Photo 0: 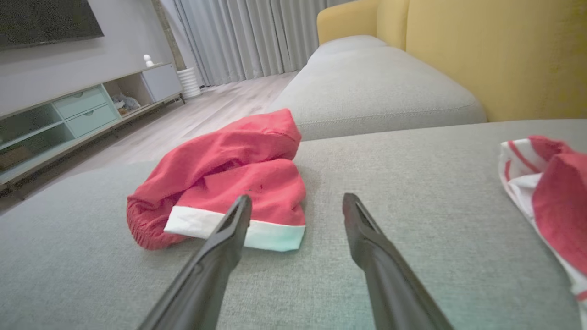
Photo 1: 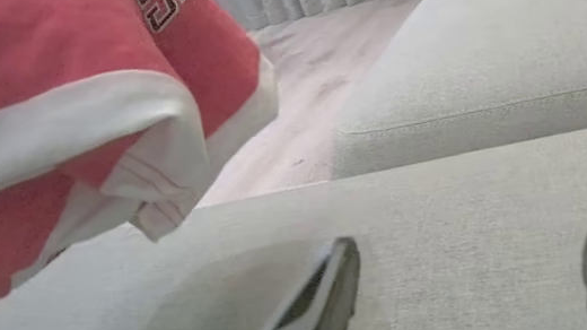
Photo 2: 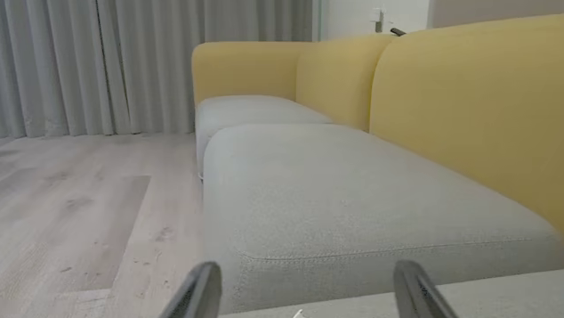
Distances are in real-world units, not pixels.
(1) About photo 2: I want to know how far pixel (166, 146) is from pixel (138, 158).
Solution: 35cm
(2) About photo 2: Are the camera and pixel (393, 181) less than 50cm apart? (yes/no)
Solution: no
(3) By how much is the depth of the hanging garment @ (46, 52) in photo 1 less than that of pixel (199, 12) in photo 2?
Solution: 324cm
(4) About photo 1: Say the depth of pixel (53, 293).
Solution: 42cm
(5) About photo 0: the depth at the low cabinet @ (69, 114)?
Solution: 162cm
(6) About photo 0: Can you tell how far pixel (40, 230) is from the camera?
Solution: 28cm
